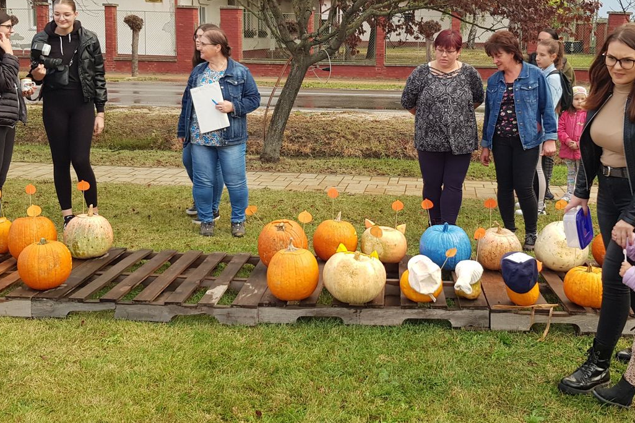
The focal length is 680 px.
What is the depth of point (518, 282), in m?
4.156
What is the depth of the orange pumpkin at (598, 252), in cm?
538.3
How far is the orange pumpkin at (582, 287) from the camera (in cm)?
438.7
